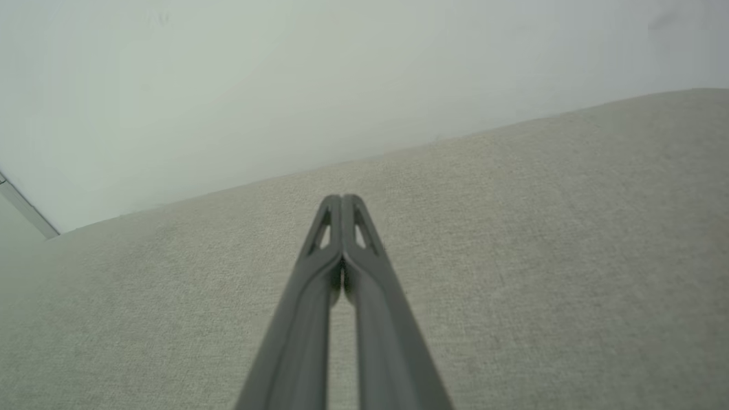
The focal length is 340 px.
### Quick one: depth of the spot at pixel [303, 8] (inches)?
19.9 in.

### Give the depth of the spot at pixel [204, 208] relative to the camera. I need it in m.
0.451 m.

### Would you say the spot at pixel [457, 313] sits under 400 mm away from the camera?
Yes.

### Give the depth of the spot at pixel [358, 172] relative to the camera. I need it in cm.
41.1 cm.

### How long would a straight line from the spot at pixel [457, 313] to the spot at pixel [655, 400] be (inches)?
3.8 in.

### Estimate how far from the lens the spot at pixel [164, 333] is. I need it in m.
0.268 m.

